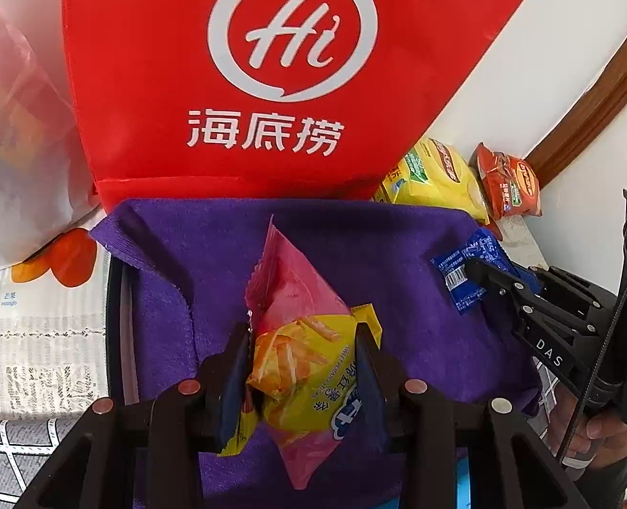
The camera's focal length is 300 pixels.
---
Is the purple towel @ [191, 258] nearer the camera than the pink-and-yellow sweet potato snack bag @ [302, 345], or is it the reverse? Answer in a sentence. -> The pink-and-yellow sweet potato snack bag is closer to the camera.
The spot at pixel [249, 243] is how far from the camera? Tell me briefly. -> Looks like 21.3 cm.
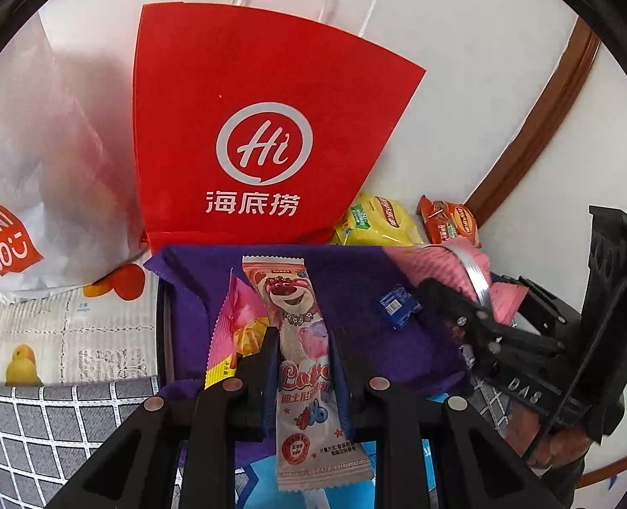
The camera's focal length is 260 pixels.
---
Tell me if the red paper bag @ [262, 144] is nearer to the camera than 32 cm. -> Yep
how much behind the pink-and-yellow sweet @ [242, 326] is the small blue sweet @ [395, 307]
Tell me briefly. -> Around 13.4 cm deeper.
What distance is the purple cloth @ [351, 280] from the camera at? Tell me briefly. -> Close to 33.6 cm.
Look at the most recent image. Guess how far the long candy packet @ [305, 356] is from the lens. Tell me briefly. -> 9.8 cm, roughly.
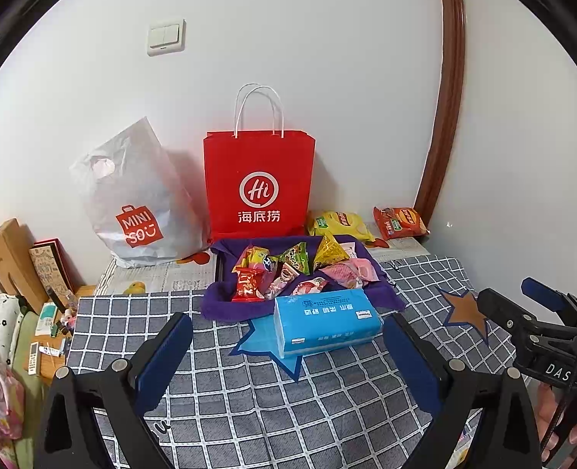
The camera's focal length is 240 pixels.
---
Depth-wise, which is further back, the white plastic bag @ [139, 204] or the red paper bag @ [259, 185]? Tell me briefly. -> the red paper bag
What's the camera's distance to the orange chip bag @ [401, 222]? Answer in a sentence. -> That's 68.5 cm.
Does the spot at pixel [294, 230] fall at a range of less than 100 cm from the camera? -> Yep
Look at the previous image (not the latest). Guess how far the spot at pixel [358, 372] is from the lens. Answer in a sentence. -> It's about 8.0 cm away.
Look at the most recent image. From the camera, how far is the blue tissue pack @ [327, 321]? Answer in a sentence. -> The blue tissue pack @ [327, 321] sits about 32.4 cm away.
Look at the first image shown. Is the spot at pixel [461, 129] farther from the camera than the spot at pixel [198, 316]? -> Yep
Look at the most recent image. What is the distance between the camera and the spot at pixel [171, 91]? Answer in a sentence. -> The camera is 41.4 cm from the spot at pixel [171, 91].
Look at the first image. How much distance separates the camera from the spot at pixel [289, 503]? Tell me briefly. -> 12.6 cm from the camera.
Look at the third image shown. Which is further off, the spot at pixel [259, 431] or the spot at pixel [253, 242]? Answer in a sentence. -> The spot at pixel [253, 242], it's more distant.
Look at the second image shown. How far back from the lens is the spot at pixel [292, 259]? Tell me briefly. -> 15.3 cm from the camera.
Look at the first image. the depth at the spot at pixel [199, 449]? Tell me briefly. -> Approximately 6.1 cm.
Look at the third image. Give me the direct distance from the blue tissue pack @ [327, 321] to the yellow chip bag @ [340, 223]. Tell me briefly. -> Straight line: 35.4 cm.
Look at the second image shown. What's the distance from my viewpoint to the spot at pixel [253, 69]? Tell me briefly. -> Approximately 14.9 cm.
